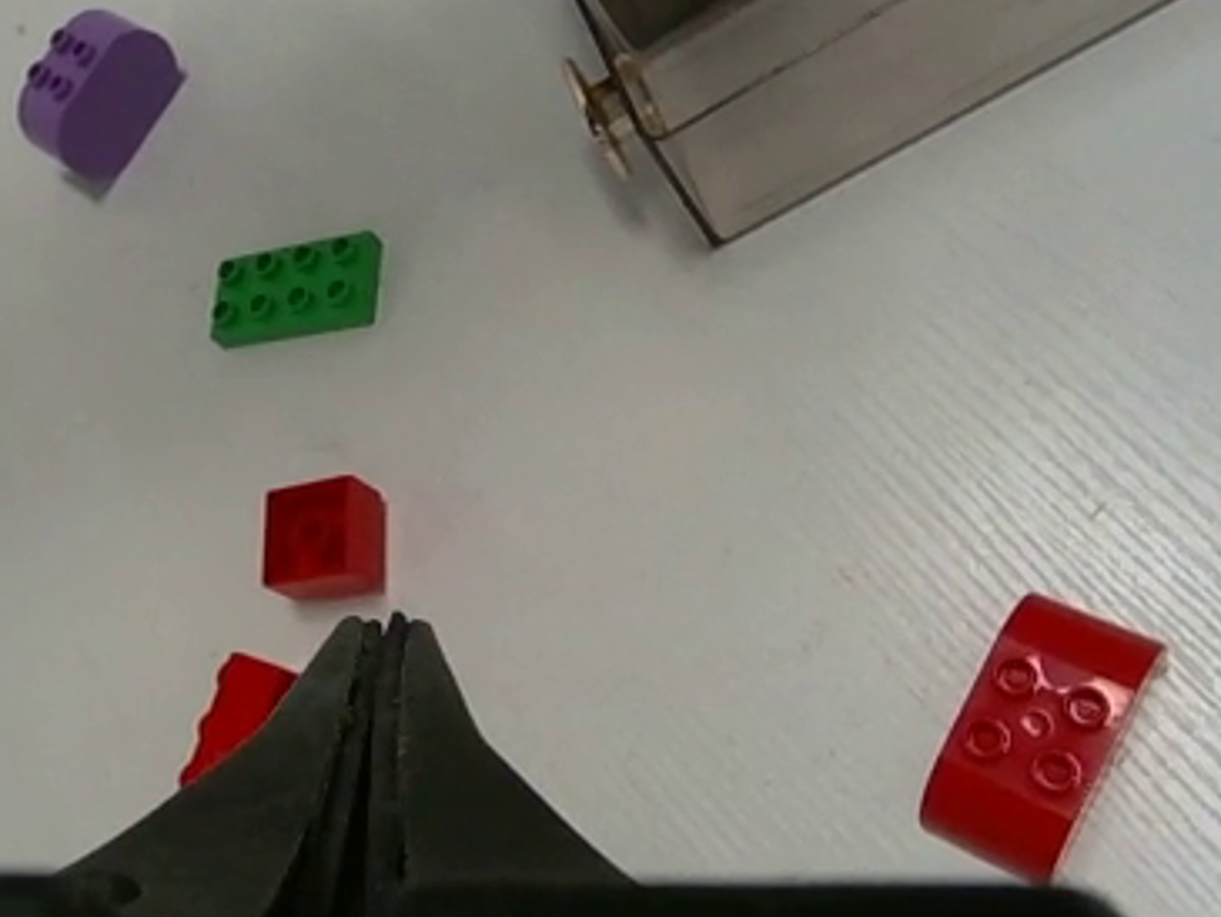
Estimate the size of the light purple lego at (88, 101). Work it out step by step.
Real span ~ 6.0 cm
Edges: (53, 154), (138, 26)
Span in pixels = sqrt((138 - 53)**2 + (154 - 26)**2) = 154 px
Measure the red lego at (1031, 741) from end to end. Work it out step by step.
Real span ~ 5.9 cm
Edges: (977, 851), (1093, 620)
Span in pixels = sqrt((1093 - 977)**2 + (851 - 620)**2) = 258 px
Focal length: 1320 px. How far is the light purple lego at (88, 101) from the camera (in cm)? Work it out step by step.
Depth = focal length * real span / span in pixels = 1320 * 6.0 / 154 = 51.4 cm
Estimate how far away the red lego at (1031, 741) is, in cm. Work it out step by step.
Depth = focal length * real span / span in pixels = 1320 * 5.9 / 258 = 30.2 cm
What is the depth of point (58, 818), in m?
0.44
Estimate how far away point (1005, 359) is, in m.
0.34
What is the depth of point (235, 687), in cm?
38.6
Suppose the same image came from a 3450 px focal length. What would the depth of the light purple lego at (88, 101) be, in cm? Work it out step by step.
Depth = focal length * real span / span in pixels = 3450 * 6.0 / 154 = 134.4 cm
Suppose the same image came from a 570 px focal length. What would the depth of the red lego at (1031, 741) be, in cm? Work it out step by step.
Depth = focal length * real span / span in pixels = 570 * 5.9 / 258 = 13.0 cm
